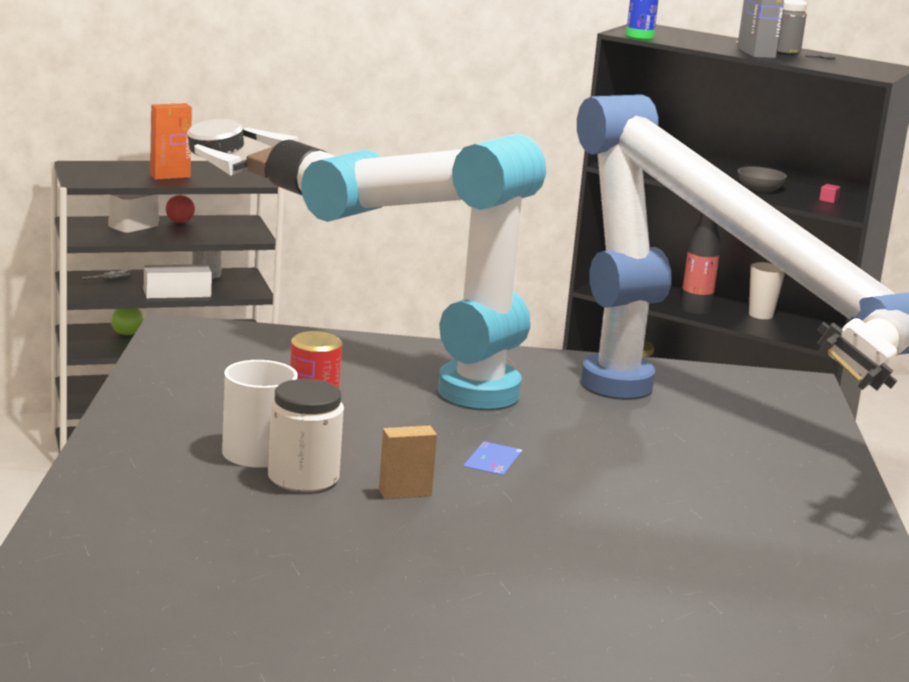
distance from camera to the jar near [305, 435]?
(a) 12.1 ft (b) 3.6 ft (c) 6.6 ft (d) 22.0 ft

c

Say the depth of the box near [407, 461].
(a) 4.3 ft (b) 6.7 ft

b

From where this photo was taken, how far away is the surface at [907, 637]?
(a) 62.1 ft (b) 6.0 ft (c) 13.1 ft (d) 28.6 ft

b

